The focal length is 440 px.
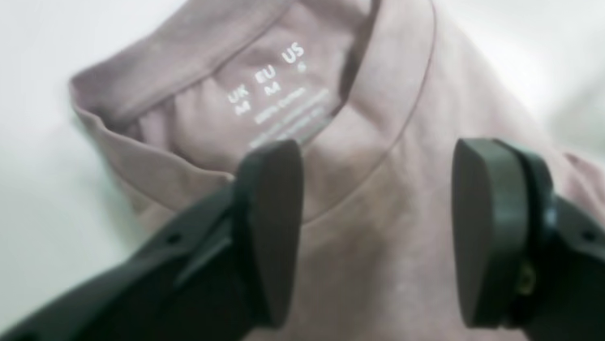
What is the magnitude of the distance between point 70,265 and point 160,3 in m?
0.129

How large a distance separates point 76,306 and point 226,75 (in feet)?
0.534

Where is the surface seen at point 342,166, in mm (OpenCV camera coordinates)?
(18, -2, 192)

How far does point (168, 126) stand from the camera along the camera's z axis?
0.724ft

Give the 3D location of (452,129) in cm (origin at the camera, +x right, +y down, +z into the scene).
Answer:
(6.7, -1.8, 18.8)

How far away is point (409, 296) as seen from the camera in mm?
183

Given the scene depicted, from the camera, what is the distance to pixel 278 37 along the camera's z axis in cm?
21.6

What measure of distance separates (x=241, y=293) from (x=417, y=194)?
114 millimetres

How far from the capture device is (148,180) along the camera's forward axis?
21.5cm

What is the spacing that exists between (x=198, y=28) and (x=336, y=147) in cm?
8.8

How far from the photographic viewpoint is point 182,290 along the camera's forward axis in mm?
78

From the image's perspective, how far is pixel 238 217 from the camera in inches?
3.49

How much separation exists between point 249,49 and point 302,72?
0.027 metres

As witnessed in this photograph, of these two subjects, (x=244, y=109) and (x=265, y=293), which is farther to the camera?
(x=244, y=109)

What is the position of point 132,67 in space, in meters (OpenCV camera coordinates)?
(-0.077, -0.047, 0.228)

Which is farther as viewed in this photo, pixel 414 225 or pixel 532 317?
pixel 414 225

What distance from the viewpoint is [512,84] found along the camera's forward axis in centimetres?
19.0

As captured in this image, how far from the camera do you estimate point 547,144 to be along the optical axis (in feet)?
0.595

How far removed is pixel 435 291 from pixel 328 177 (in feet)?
0.223

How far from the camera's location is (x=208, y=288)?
8.3 cm

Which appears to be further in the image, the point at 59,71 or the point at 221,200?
the point at 59,71
